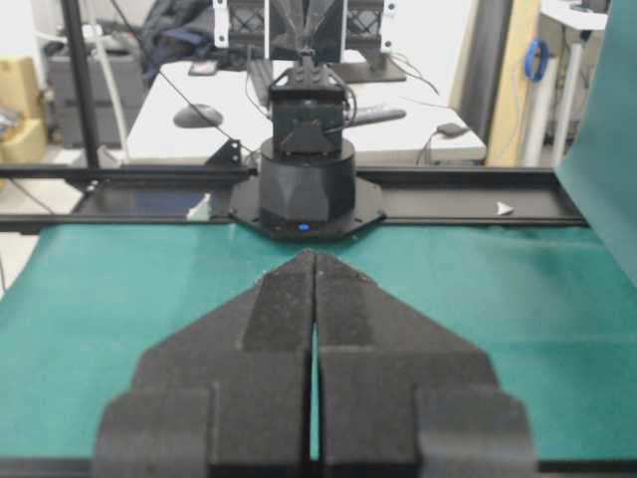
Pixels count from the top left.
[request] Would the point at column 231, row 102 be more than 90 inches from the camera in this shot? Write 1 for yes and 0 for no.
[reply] 0
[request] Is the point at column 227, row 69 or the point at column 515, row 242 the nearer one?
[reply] The point at column 515, row 242.
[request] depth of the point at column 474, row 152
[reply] 46.4 inches.
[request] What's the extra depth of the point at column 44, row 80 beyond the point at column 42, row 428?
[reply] 109.6 inches.
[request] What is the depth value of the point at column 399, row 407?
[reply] 3.2 inches.
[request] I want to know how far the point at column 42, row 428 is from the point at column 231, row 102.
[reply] 36.6 inches.
